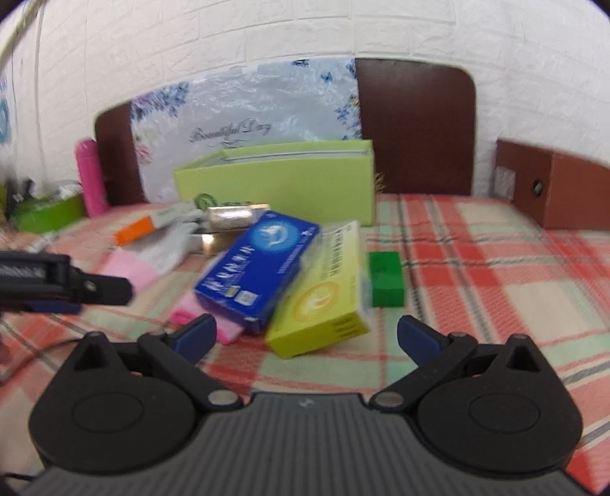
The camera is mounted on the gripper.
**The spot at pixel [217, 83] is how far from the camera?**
The camera sees the spot at pixel [217, 83] at a depth of 44.9 cm.

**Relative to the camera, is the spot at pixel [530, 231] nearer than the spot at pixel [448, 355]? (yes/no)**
no

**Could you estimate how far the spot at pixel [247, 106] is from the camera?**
The z-distance from the camera to the spot at pixel [247, 106] is 46.1 cm.

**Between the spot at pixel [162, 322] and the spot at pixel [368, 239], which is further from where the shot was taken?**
Of the spot at pixel [368, 239] and the spot at pixel [162, 322], the camera is farther from the spot at pixel [368, 239].

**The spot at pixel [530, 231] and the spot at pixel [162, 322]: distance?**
From the spot at pixel [530, 231] to the spot at pixel [162, 322] it is 44.5 cm.

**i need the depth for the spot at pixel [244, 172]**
In this image, the depth of the spot at pixel [244, 172] is roughly 34.8 cm.

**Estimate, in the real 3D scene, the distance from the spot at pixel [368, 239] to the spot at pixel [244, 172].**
The actual distance between the spot at pixel [368, 239] and the spot at pixel [244, 172] is close to 17.6 cm.

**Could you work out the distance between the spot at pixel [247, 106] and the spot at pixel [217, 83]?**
Taking depth into account, the spot at pixel [247, 106] and the spot at pixel [217, 83] are 8.0 cm apart.

